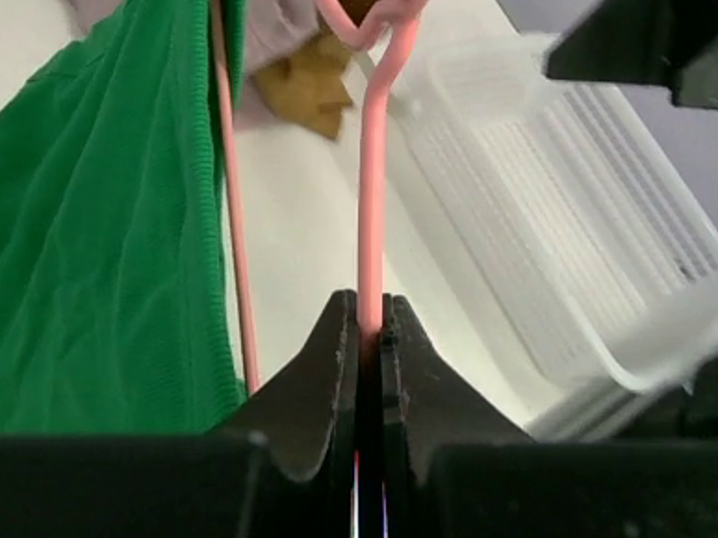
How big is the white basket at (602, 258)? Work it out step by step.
Actual size ≈ 35.5 cm
Edge pixels: (458, 47), (679, 377)
Size in the image = √((679 - 458)² + (377 - 47)²) = 397 px
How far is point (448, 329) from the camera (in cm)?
64.3
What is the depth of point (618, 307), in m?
0.767
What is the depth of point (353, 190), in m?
0.666
